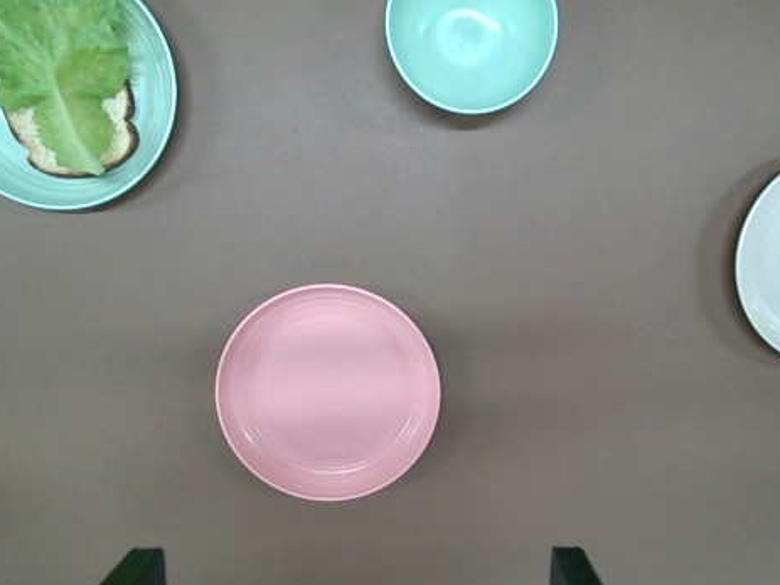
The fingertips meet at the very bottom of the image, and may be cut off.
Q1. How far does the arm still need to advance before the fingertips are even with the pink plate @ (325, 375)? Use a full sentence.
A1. The forward distance from the fingertips along the tool axis to the pink plate is 0.428 meters.

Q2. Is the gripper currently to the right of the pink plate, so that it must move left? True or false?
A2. True

